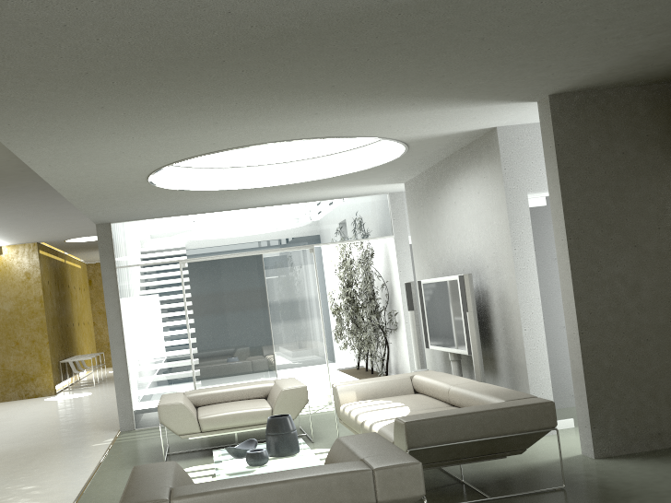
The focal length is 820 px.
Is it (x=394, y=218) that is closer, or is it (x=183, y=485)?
(x=183, y=485)

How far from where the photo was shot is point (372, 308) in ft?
38.2

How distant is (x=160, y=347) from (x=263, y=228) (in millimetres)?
2066

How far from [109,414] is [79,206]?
190 inches

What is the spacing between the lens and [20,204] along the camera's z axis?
1179 cm

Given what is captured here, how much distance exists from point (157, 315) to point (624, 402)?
6.23 m

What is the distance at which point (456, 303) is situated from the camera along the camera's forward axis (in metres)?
8.08

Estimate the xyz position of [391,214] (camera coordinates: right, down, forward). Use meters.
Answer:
(0.75, -0.50, 11.11)

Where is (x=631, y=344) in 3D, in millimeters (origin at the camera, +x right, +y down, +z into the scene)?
(2188, 689, 6169)

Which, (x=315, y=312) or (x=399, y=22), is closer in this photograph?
(x=399, y=22)

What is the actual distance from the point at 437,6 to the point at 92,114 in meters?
2.25

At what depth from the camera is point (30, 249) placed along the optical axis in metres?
17.1

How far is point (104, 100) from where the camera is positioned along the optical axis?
4.69 m

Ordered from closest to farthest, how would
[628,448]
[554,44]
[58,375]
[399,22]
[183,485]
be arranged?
[399,22], [183,485], [554,44], [628,448], [58,375]

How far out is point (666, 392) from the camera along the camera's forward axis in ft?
20.3

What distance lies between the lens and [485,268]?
25.8 feet

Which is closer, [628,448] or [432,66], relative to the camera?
[432,66]

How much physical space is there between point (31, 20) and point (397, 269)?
26.6 feet

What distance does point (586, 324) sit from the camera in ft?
20.1

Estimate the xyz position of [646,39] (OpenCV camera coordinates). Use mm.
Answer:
(1824, -1245, 4990)

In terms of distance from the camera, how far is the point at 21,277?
55.9 ft

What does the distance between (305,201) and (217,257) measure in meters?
1.38

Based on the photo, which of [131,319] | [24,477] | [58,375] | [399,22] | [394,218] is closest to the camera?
[399,22]
